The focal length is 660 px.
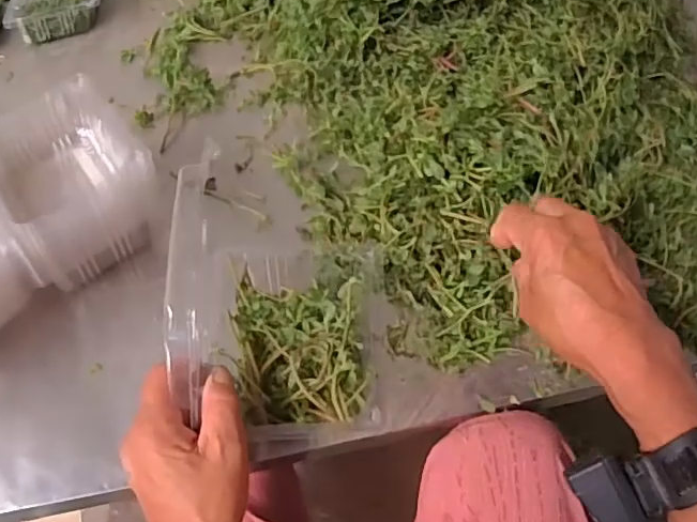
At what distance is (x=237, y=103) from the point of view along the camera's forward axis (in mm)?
623

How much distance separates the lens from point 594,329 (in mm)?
329

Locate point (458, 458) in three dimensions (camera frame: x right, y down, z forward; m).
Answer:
(0.071, 0.127, 0.408)

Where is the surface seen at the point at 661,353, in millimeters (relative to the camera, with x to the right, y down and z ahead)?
(162, 43, 313)

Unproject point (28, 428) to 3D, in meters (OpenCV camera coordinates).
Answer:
(-0.223, 0.106, 0.407)

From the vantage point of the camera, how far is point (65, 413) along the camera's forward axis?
415 mm

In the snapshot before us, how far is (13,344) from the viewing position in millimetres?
457

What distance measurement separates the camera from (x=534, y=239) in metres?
0.361

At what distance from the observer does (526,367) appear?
446 mm

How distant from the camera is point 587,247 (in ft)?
1.136

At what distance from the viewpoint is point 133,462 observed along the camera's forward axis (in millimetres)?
343

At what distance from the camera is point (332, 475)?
97.8 centimetres
